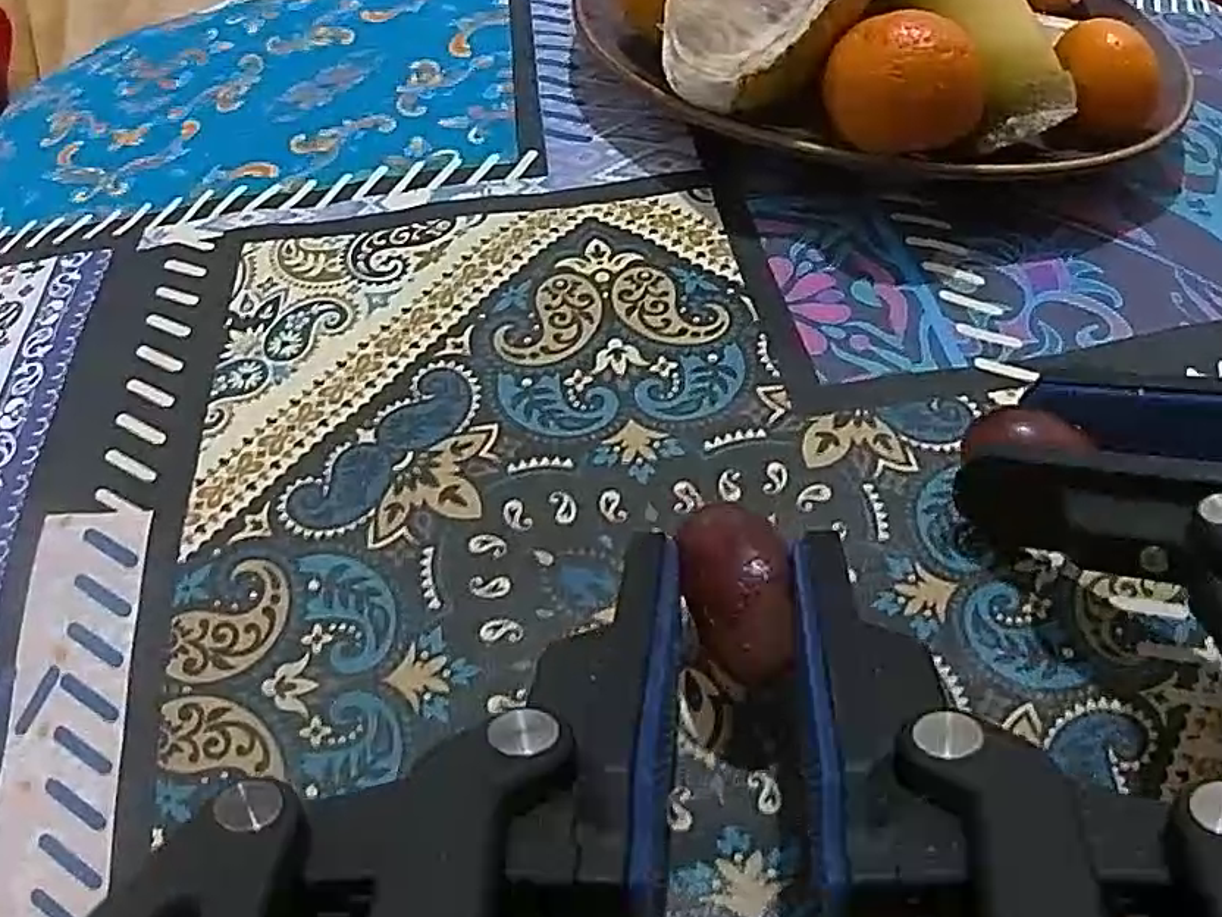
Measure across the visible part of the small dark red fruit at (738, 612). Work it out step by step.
Actual size ≈ 2.5 cm
Opposite edges: (727, 504), (747, 686)
Size in the image = √((747 - 727)² + (686 - 504)²) = 183 px
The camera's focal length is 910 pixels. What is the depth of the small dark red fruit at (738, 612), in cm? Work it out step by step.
Distance from the camera = focal length · actual size / size in the image = 910 · 2.5 / 183 = 12.4 cm
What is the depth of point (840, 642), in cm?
9.6
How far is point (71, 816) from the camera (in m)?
0.097
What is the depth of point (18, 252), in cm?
18.9
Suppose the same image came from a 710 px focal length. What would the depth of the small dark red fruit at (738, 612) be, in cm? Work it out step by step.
Distance from the camera = focal length · actual size / size in the image = 710 · 2.5 / 183 = 9.7 cm
